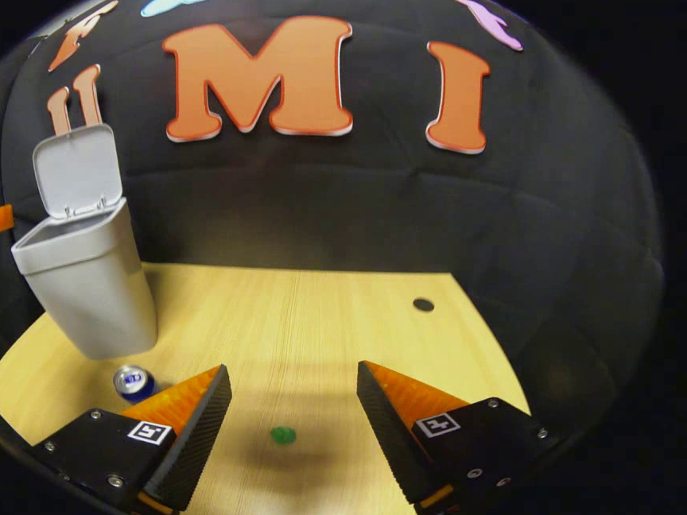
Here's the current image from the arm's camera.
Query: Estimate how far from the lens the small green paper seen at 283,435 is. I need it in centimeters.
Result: 25.8
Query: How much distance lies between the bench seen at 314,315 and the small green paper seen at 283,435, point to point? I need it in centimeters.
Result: 28.4
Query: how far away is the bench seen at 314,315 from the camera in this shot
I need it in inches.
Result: 19.9
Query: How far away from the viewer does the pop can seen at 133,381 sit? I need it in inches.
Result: 7.1
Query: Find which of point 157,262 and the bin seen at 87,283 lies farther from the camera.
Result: point 157,262
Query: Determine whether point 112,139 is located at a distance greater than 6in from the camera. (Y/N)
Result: Y
